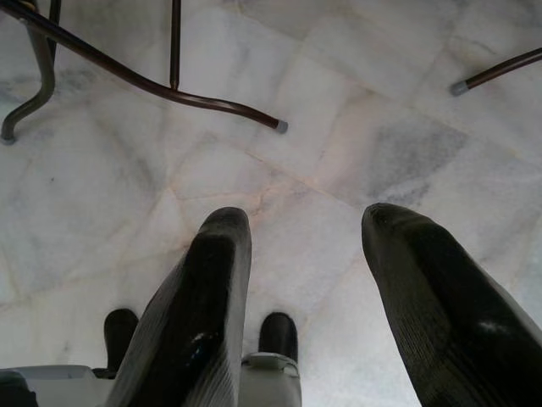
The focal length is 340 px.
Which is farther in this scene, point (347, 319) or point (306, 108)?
point (306, 108)

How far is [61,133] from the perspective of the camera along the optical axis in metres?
0.797

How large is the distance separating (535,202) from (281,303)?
1.742 feet

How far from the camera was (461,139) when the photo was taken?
0.704 meters

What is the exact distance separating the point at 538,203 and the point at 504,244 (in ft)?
0.359

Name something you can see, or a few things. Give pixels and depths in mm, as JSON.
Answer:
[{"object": "marble floor", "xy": [356, 76], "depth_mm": 767}, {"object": "table leg", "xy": [128, 76], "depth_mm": 573}]

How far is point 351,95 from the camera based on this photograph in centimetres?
75.2

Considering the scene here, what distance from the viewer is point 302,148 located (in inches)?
28.53

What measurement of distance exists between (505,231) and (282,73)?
563 millimetres

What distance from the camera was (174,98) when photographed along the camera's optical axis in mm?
625

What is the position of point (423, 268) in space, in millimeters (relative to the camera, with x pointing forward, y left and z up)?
(65, -29, -13)

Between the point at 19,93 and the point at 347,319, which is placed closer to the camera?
the point at 347,319

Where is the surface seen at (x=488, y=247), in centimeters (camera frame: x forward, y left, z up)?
(65.1, -41.4, -8.8)

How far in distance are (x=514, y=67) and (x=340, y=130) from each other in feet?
1.149

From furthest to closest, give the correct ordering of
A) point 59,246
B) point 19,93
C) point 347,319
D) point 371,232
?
point 19,93 → point 59,246 → point 347,319 → point 371,232

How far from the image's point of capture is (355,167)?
706 millimetres

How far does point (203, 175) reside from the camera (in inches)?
28.62

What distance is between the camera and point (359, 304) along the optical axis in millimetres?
637
